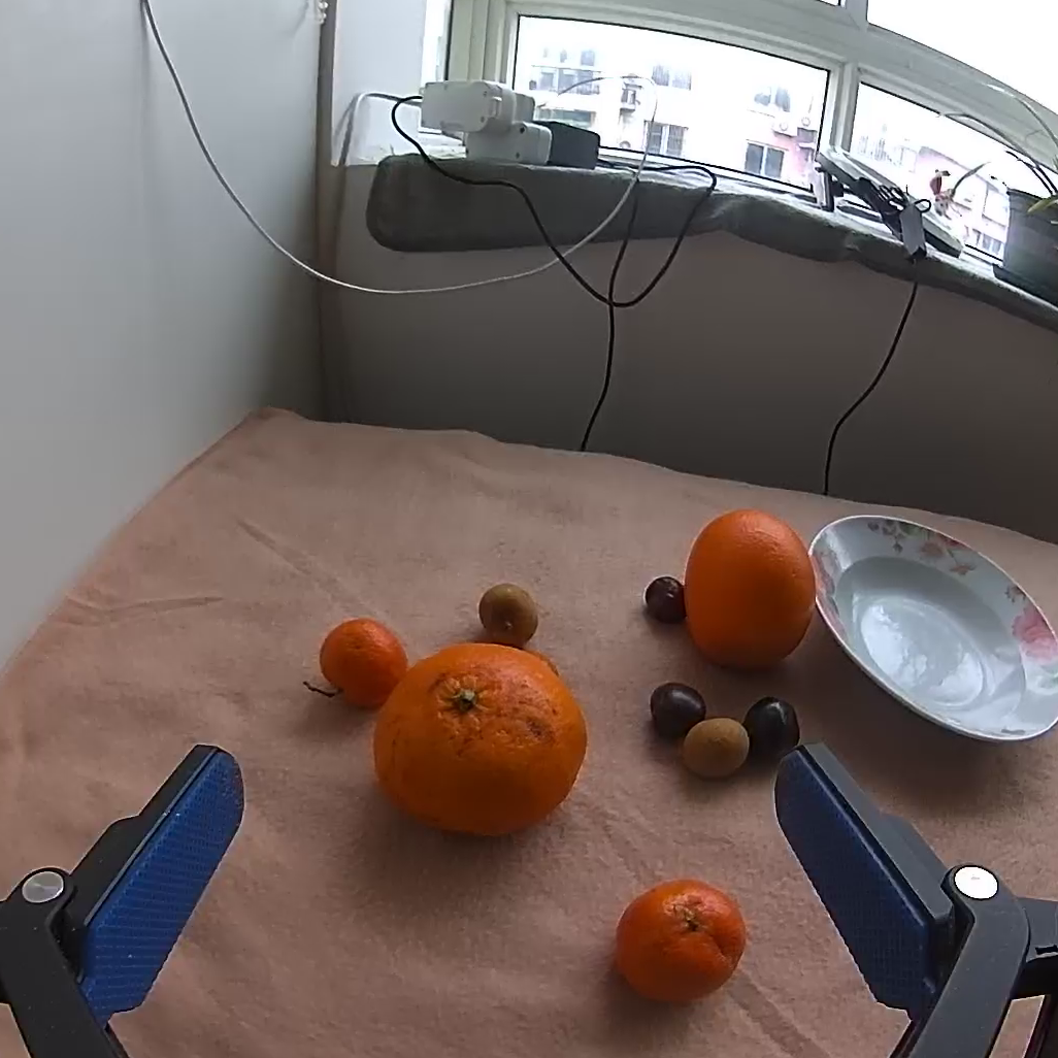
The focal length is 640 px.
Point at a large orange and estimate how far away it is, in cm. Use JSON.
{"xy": [480, 737], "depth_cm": 19.5}
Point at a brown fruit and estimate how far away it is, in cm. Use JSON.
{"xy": [715, 747], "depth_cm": 23.6}
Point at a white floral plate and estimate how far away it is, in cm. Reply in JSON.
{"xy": [926, 612], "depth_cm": 32.7}
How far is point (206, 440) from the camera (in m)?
0.408
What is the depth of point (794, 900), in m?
0.195
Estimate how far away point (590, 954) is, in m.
0.181
